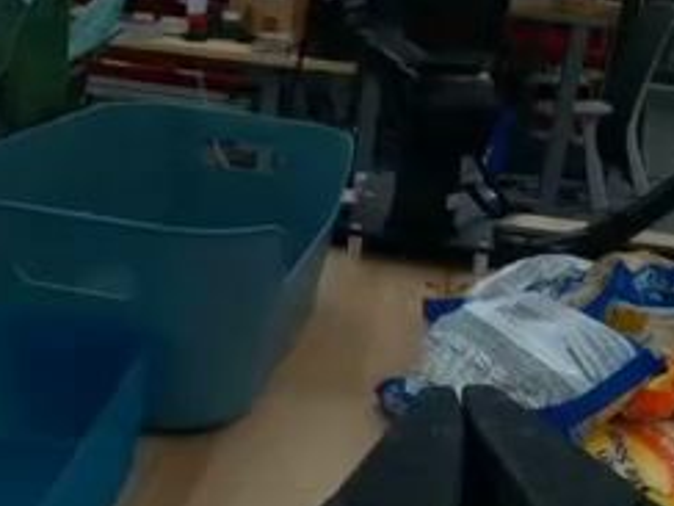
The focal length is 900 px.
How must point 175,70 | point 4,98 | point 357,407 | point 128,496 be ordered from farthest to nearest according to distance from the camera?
point 175,70 > point 4,98 > point 357,407 > point 128,496

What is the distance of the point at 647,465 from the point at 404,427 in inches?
14.66

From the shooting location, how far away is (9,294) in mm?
443

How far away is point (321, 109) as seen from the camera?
289.1 centimetres

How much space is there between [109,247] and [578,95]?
2429 mm

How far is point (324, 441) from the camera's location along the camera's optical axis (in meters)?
0.489

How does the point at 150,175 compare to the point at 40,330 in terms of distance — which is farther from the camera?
the point at 150,175

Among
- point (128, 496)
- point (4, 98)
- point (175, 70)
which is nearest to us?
point (128, 496)

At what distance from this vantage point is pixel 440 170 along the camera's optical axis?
0.760 meters

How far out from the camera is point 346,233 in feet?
2.596

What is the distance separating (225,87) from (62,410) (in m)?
2.611

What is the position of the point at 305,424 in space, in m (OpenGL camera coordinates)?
(-0.017, -0.097, -0.503)

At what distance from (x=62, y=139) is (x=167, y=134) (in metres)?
0.102

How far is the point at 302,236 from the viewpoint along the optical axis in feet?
2.113

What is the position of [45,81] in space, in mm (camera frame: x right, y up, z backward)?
(-193, 114, -611)

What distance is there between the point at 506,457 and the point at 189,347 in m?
0.375

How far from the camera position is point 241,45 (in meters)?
2.743

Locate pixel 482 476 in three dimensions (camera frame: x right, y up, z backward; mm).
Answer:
(14, -21, -84)

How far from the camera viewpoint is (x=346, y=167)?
2.012 ft

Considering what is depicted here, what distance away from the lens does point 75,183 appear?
0.585m

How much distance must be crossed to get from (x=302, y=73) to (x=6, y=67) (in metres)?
2.122

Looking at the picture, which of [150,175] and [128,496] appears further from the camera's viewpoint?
[150,175]

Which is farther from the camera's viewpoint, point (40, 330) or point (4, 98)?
point (4, 98)
